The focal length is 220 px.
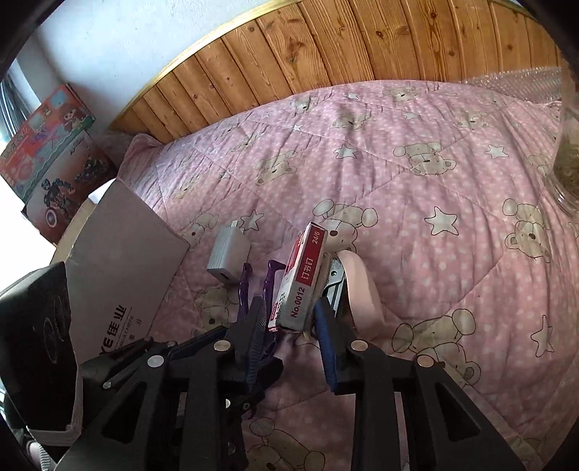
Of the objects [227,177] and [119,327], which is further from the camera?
[227,177]

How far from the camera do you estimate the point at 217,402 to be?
51 mm

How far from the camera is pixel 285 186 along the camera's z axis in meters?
0.234

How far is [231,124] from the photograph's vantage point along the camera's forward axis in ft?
1.451

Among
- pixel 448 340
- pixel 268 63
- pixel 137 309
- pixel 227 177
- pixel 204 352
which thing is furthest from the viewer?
pixel 268 63

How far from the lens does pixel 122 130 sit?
61.3 centimetres

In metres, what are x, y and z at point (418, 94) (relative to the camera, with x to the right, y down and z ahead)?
(0.209, -0.243, 0.252)

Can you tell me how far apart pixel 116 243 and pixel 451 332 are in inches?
10.85

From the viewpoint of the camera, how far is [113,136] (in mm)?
605

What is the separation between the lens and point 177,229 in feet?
0.925

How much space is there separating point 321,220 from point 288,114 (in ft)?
0.881

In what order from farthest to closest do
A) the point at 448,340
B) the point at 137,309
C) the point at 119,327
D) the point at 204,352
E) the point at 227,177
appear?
the point at 227,177 → the point at 137,309 → the point at 119,327 → the point at 448,340 → the point at 204,352

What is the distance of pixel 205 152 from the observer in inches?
16.11

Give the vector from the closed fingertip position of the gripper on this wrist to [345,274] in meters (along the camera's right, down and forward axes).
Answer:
(0.033, -0.019, 0.004)

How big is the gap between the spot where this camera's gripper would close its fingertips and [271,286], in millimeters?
26

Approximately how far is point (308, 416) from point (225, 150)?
1.302 feet

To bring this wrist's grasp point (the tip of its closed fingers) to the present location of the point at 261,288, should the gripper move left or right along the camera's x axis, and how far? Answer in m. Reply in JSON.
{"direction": "left", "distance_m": 0.023}

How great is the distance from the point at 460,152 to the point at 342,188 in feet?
0.464

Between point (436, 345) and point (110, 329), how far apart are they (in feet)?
0.886

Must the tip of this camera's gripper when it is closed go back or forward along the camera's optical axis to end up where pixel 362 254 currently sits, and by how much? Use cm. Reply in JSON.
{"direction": "forward", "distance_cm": 2.9}

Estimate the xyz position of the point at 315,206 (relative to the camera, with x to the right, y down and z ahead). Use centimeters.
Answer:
(2.4, -3.6, 20.2)

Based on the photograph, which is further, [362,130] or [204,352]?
[362,130]

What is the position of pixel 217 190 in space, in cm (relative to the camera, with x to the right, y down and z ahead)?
(-10.0, -7.7, 29.2)

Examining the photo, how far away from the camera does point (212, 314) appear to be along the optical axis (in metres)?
0.180

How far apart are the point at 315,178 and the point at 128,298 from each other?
0.231 m

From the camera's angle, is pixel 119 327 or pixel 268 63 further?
pixel 268 63

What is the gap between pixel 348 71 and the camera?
1.061ft
